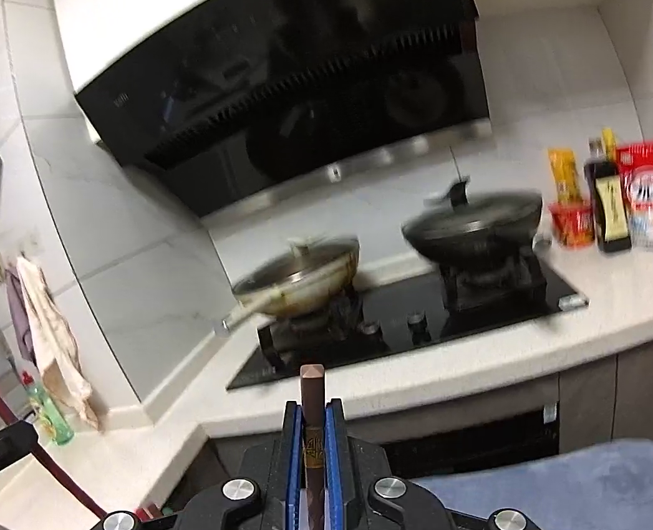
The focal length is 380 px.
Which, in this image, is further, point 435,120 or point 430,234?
point 435,120

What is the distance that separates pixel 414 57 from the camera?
31.29 inches

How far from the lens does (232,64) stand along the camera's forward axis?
28.44 inches

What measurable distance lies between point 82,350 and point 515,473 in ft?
2.831

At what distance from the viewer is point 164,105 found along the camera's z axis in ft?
2.542

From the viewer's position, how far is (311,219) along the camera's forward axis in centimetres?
116.3

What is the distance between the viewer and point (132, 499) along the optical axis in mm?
497

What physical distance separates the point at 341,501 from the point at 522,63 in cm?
119.6

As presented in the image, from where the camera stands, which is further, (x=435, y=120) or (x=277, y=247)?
(x=277, y=247)

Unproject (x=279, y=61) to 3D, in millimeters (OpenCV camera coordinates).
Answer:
(-93, -426, 721)

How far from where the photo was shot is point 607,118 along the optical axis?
88.3 centimetres

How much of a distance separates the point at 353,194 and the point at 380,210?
8.9cm

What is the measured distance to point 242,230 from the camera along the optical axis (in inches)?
47.68

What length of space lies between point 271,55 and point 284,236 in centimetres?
59.6

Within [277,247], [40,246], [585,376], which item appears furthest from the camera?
[277,247]

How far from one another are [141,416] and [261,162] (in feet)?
2.323

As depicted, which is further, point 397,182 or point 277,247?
point 277,247

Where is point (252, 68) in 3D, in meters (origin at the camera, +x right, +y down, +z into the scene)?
(-0.150, -0.417, 0.731)

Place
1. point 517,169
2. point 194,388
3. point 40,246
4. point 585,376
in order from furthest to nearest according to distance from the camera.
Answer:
point 517,169, point 194,388, point 40,246, point 585,376

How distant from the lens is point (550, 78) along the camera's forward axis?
0.896m

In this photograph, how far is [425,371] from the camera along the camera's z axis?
0.604 meters

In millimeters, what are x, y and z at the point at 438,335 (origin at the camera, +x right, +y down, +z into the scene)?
(210, 129, 696)

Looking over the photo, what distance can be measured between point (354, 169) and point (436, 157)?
0.238 m
